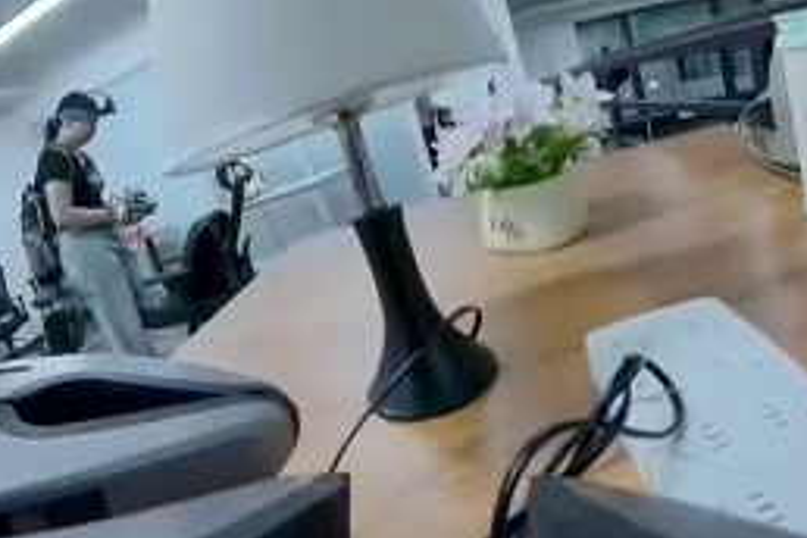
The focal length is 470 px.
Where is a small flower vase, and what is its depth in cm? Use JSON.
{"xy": [533, 198], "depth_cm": 51.7}
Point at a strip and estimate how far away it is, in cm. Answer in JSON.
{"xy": [783, 433], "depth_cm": 16.1}
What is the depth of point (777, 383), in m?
0.19
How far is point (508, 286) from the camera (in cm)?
46.3
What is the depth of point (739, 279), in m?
0.34
